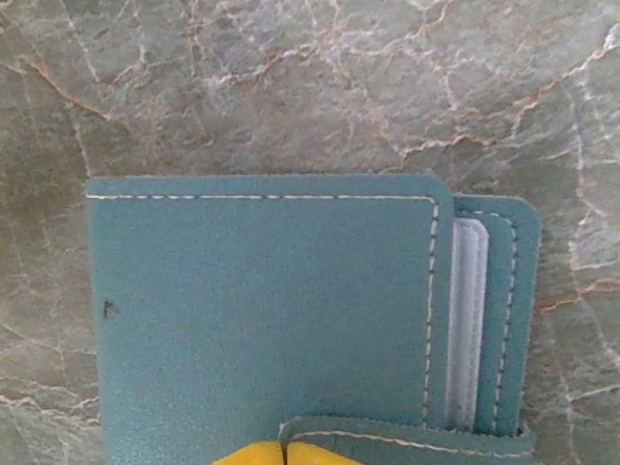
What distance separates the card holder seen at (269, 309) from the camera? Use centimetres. 9.6
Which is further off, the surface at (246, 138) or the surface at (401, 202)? surface at (246, 138)
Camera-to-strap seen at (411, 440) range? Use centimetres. 9.3
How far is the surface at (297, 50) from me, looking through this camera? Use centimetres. 10.7
